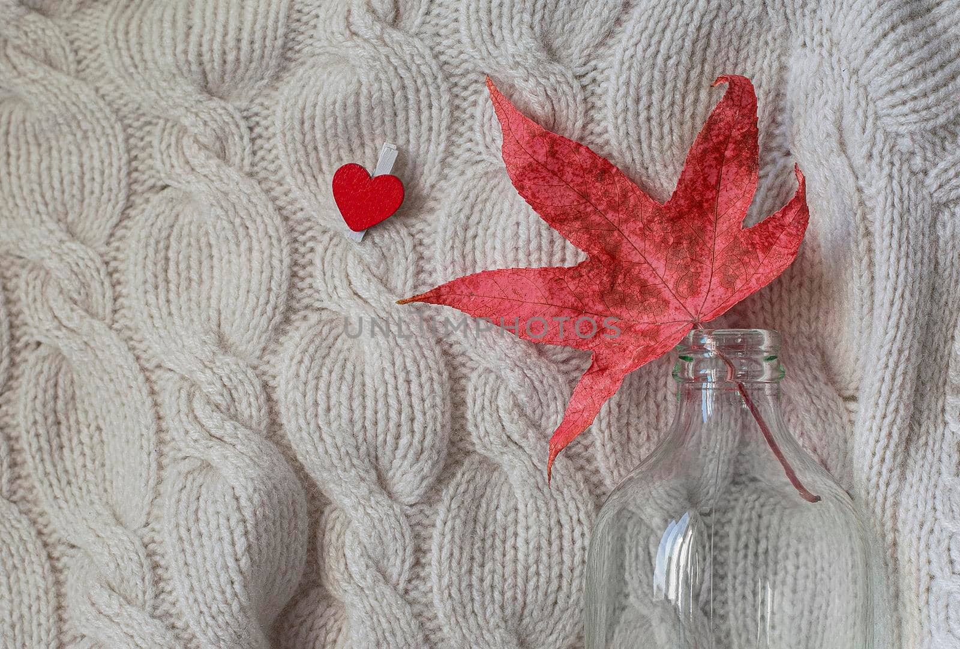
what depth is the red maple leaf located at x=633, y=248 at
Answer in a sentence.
From the viewpoint of this photo, the red maple leaf located at x=633, y=248 is 10.2 in away.

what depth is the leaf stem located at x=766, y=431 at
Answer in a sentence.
From the viewpoint of this photo, the leaf stem located at x=766, y=431 is 10.2 in away.

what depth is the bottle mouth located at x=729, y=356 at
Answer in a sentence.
From the viewpoint of this photo, the bottle mouth located at x=729, y=356 is 10.1 in away.

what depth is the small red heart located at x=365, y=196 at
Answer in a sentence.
From the viewpoint of this photo, the small red heart located at x=365, y=196 is 11.1 in away.

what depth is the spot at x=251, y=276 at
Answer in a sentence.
From the viewpoint of this photo, the spot at x=251, y=276 is 11.2 in away.

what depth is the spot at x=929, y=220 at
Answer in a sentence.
From the viewpoint of this photo, the spot at x=929, y=220 is 10.4 in away.

